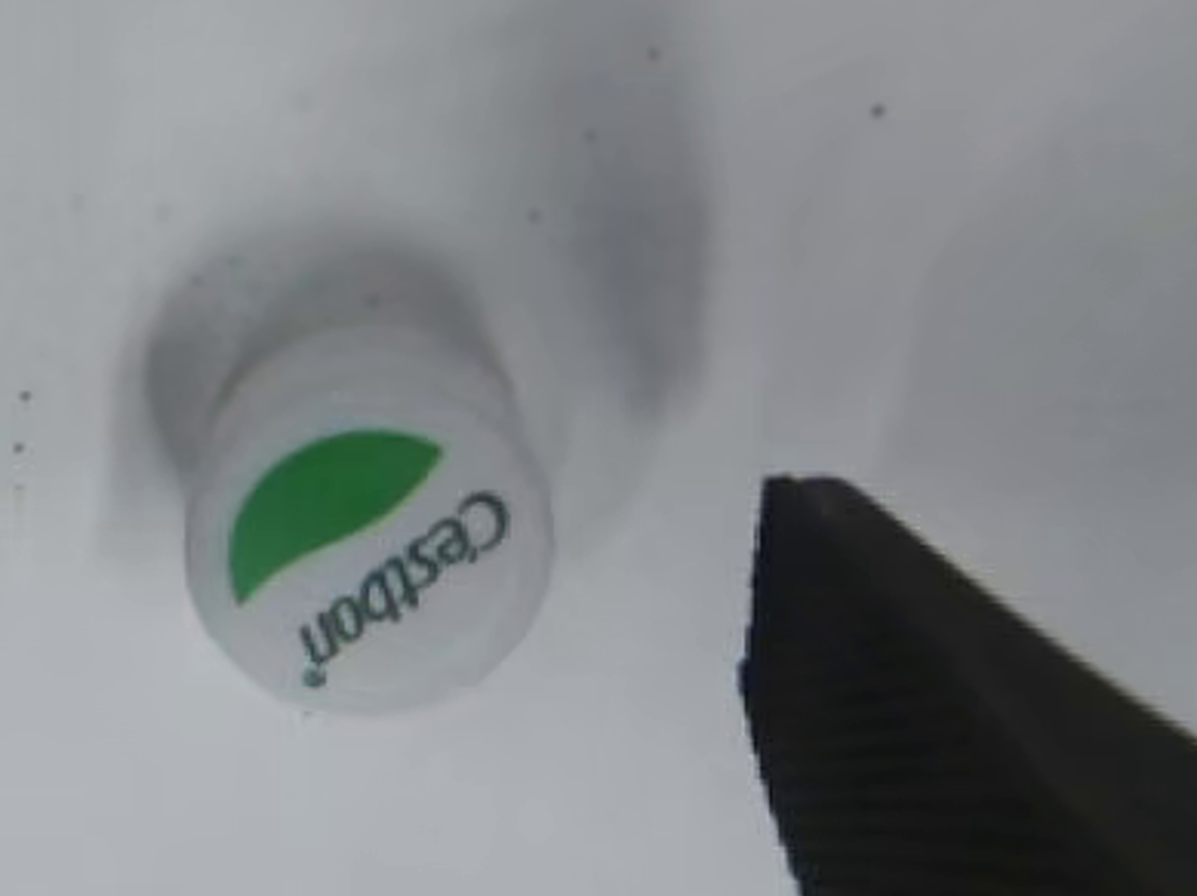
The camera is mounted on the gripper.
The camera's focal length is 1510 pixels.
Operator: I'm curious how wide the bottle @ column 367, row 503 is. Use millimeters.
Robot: approx. 29 millimeters
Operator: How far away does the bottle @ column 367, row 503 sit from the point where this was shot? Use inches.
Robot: approx. 4.7 inches
